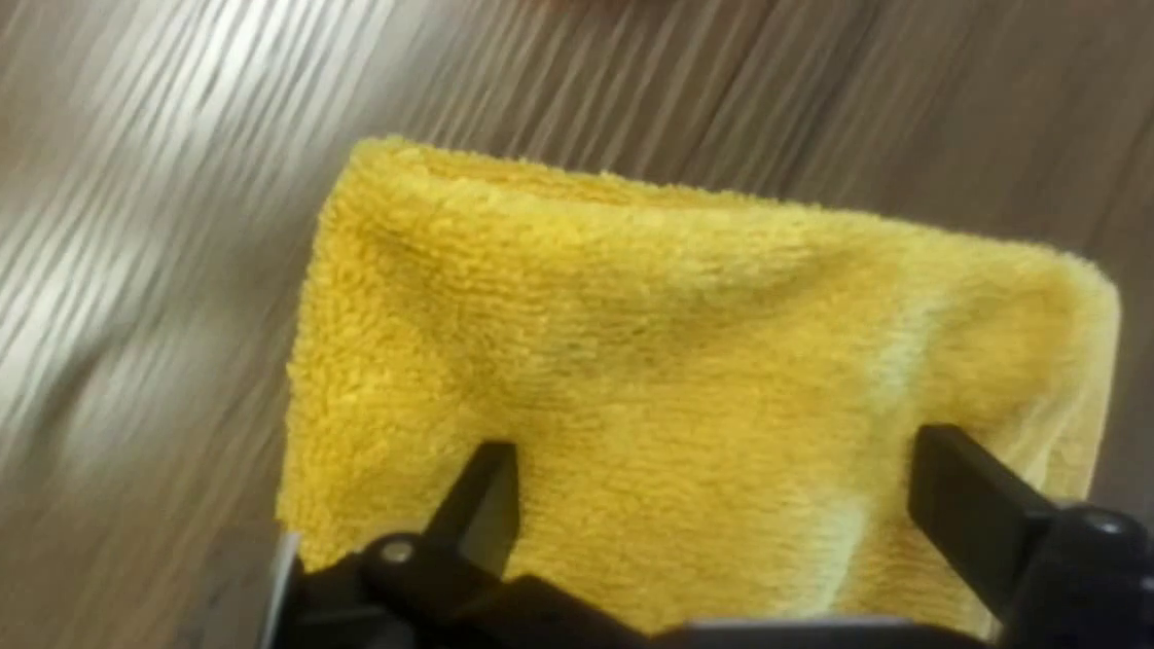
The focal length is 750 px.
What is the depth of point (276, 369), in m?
0.153
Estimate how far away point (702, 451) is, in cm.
15.5
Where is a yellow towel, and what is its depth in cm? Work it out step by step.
Pixel: (647, 381)
Opposite edges: (293, 346), (1092, 477)
Apparent span = √((1092 − 293)² + (477 − 346)²) = 810 px
Actual span ≈ 17.2 cm
Distance = focal length × actual span / apparent span = 750 × 17.2 / 810 = 15.9 cm
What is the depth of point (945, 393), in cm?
15.7
